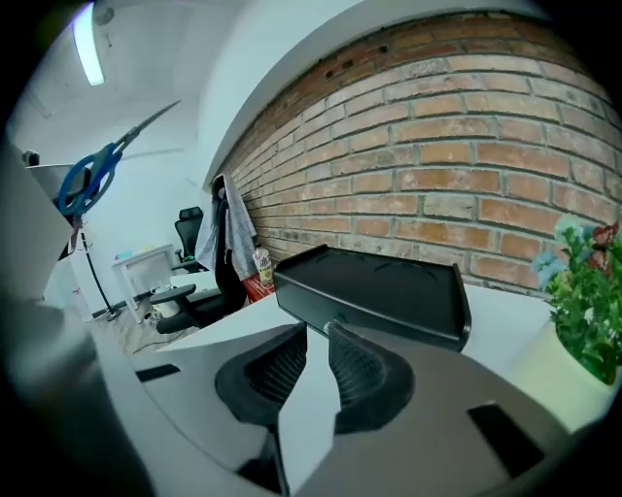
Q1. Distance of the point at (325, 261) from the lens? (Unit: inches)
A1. 10.0 in.

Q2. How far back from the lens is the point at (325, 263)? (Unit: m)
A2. 0.245 m.

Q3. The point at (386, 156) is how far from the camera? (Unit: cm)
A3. 31.2 cm.

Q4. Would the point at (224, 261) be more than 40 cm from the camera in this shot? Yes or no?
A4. Yes.

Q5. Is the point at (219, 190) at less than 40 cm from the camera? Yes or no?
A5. No.

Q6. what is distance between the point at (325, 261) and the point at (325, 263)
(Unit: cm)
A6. 1.0 cm.

